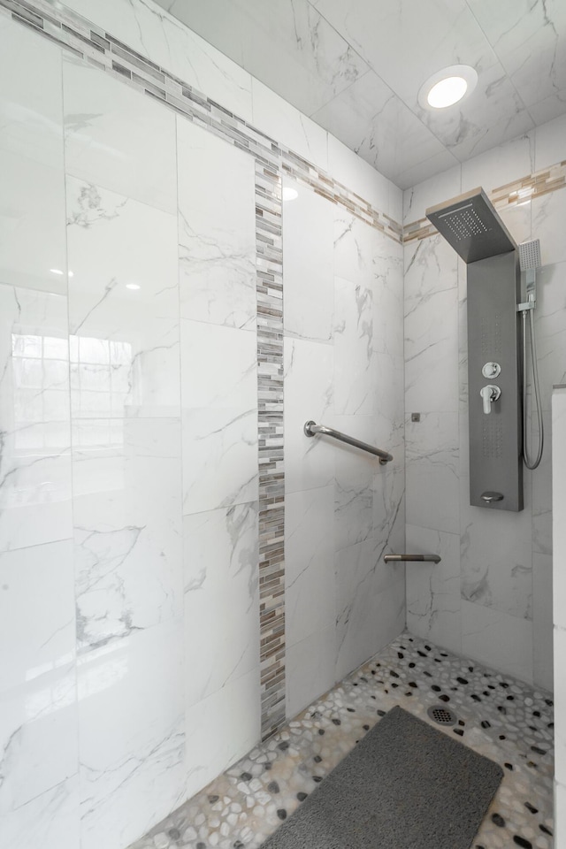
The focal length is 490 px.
* **the stainless steel shower panel at column 508, row 404 width estimate (meters):** 0.2
* **the marble look wall tile at column 122, row 305 width (meters):** 0.3
* **longest side of the marble look wall tile at column 122, row 305 (meters):** 0.6
* **the mosaic tile accent strip at column 269, row 442 → the shower hose at column 524, row 391 length (meters):** 1.1
